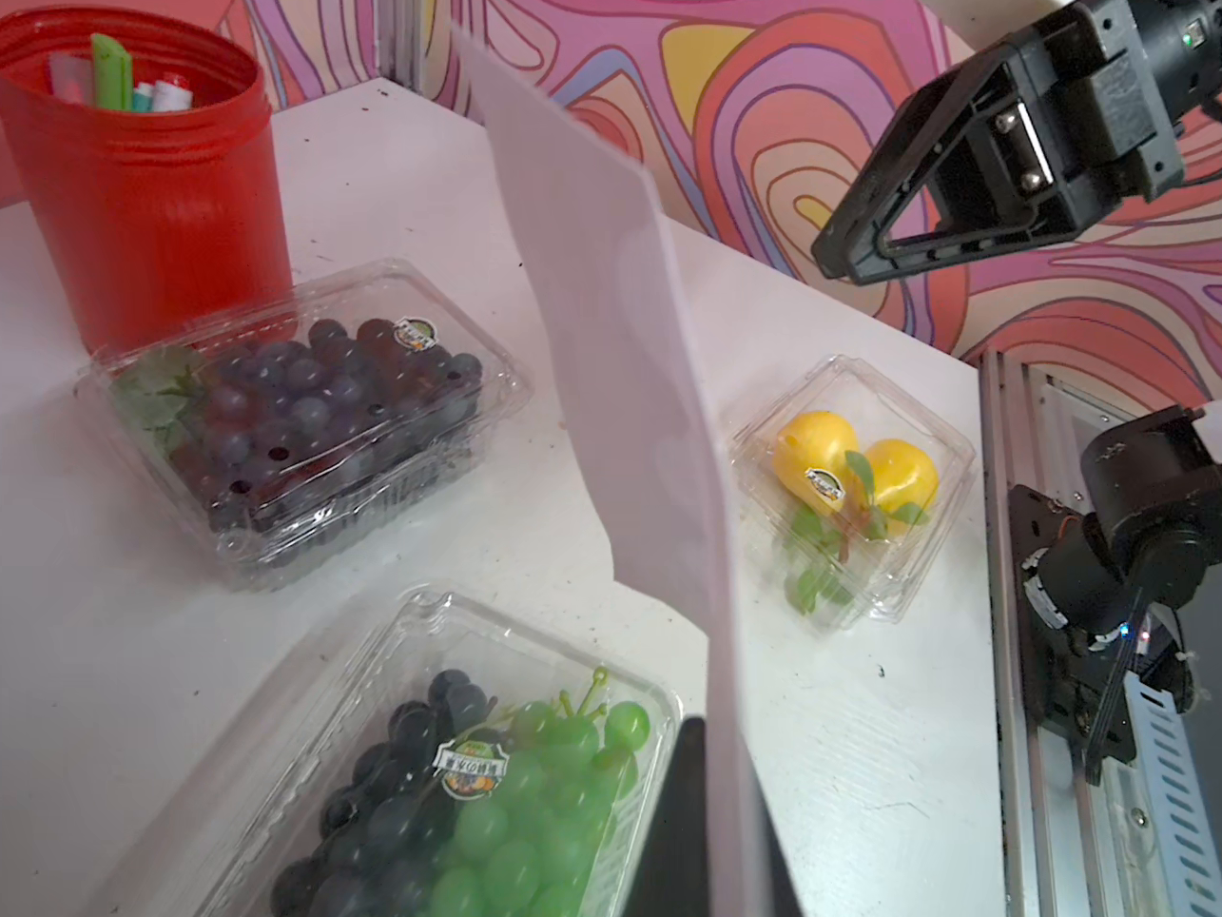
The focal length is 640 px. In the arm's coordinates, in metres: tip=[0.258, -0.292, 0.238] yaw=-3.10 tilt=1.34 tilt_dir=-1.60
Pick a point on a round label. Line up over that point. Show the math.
Round label: at (466, 770)
Where the gripper would land: (706, 756)
Offset right in the image ~ -0.038 m
Offset up in the image ~ 0.052 m (as if seen from straight overhead; perspective puts the point's pixel below the landing spot)
Image right, in the arm's axes = (cos(yaw), sin(yaw)) = (cos(-3.10), sin(-3.10)) = (-0.999, -0.042)
Image up, in the arm's axes = (-sin(yaw), cos(yaw)) = (0.042, -0.999)
Move = offset right * image right + offset up * image up = -0.038 * (-0.999, -0.042) + 0.052 * (0.042, -0.999) = (0.040, -0.050) m
New position = tip + move = (0.258, -0.292) + (0.040, -0.050) = (0.298, -0.342) m
Length of the move = sqrt(0.040**2 + (-0.050)**2) = 0.064 m
Already lined up (within 0.02 m)? 0.064 >= 0.02, so no
